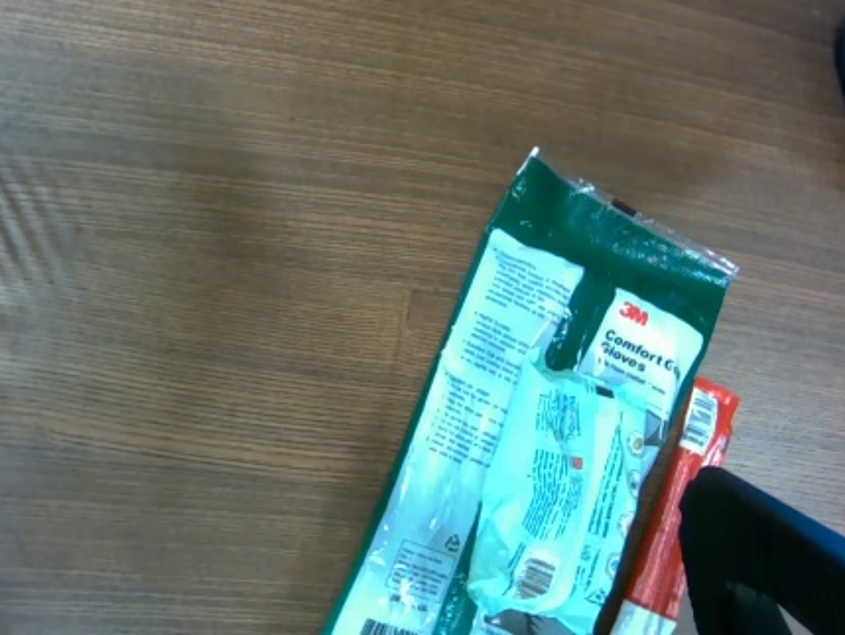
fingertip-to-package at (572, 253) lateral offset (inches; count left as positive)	-4.5
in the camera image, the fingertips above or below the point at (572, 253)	below
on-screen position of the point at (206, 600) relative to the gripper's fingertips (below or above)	below
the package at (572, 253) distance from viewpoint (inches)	12.9
